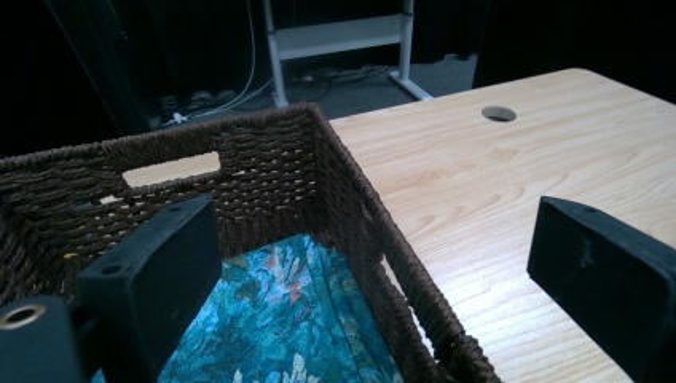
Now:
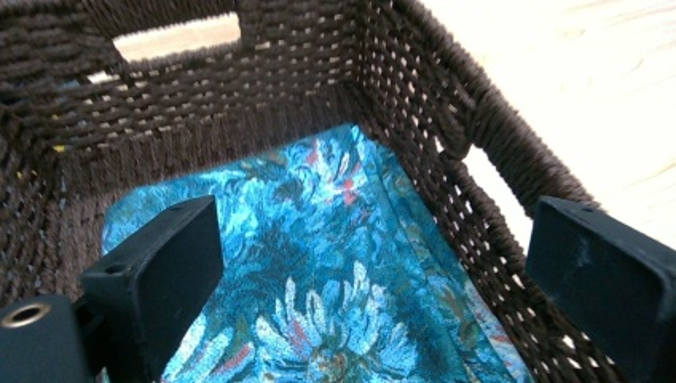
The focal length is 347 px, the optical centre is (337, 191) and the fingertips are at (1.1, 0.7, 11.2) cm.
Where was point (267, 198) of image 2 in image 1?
[228, 297]
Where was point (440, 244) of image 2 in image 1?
[376, 338]
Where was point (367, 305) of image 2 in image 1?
out of view
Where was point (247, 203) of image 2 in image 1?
[211, 301]
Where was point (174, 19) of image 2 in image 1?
[169, 158]
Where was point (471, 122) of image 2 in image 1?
[372, 232]
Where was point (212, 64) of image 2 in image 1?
[198, 187]
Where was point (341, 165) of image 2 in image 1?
[292, 268]
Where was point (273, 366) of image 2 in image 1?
out of view
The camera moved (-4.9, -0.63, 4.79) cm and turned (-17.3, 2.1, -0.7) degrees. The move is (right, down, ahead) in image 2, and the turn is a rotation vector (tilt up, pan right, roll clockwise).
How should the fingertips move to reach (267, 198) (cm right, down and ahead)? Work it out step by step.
Same point in image 1: (228, 297)
Lens distortion: small
With the camera's turn undone = (228, 297) rotated by (17.3, -2.1, 0.7) degrees = (218, 188)
Shift in x = 218 - 267 = -49 px
Pixels from centre = 218 - 337 = -119 px
Depth = (focal length * move right - pixels from centre * move ahead) / shift = (347 * (-4.9) - (-119) * 4.79) / (-49) = (-1700.3 - (-570.01)) / (-49) = -1130.29 / (-49) = 23.1 cm
Right of the camera = (x - centre x) * depth / focal length = (267 - 337) * 23.1 / 347 = -4.7 cm
Down from the camera = (y - centre y) * depth / focal length = (198 - 191) * 23.1 / 347 = 0.5 cm
From the fingertips = (right, down, depth) - fingertips = (-4.7, 0.5, 23.1) - (1.1, 0.7, 11.2) = (-5.8, -0.2, 11.9) cm
Would closing now pinch that exact spot? no
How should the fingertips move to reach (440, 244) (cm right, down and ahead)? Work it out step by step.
Same point in image 1: (376, 338)
Lens distortion: small
With the camera's turn undone = (376, 338) rotated by (17.3, -2.1, 0.7) degrees = (360, 225)
Shift in x = 360 - 440 = -80 px
Pixels from centre = 360 - 337 = 23 px
Depth = (focal length * move right - pixels from centre * move ahead) / shift = (347 * (-4.9) - 23 * 4.79) / (-80) = (-1700.3 - 110.17) / (-80) = -1810.47 / (-80) = 22.6 cm
Right of the camera = (x - centre x) * depth / focal length = (440 - 337) * 22.6 / 347 = 6.7 cm
Down from the camera = (y - centre y) * depth / focal length = (244 - 191) * 22.6 / 347 = 3.5 cm
From the fingertips = (right, down, depth) - fingertips = (6.7, 3.5, 22.6) - (1.1, 0.7, 11.2) = (5.6, 2.8, 11.4) cm
Would closing now pinch that exact spot? no
